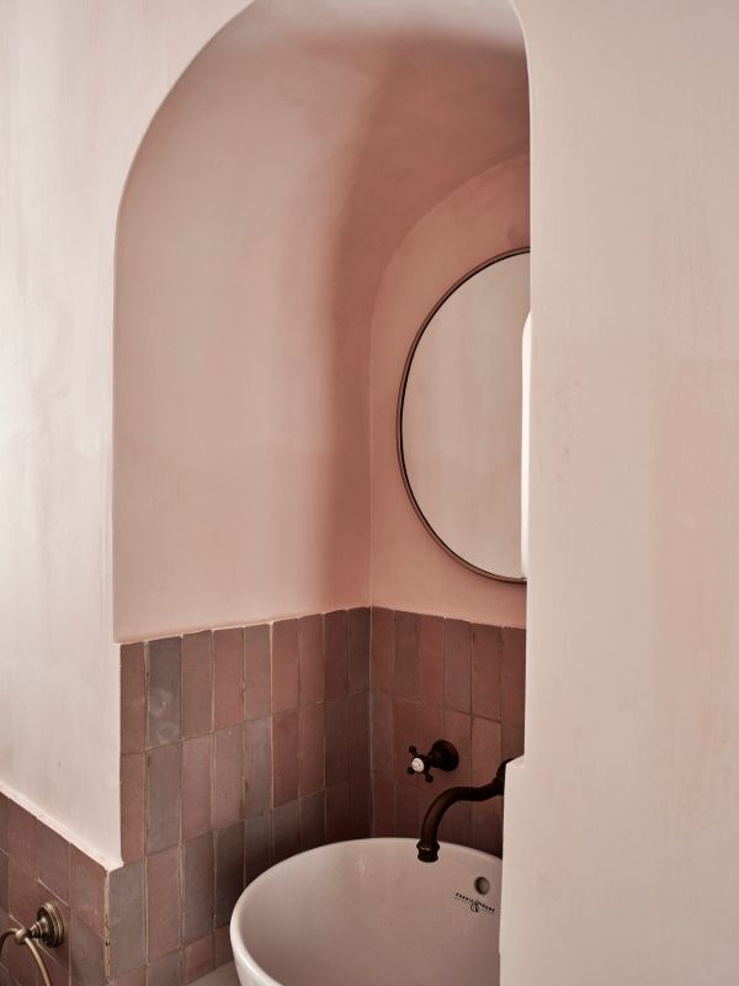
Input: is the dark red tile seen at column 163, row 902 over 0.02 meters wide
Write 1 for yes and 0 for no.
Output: 1
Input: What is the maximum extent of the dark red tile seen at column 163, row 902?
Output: approx. 0.16 meters
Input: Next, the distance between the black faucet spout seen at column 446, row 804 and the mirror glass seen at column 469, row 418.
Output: approx. 0.62 meters
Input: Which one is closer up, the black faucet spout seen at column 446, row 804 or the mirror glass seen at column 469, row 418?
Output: the black faucet spout
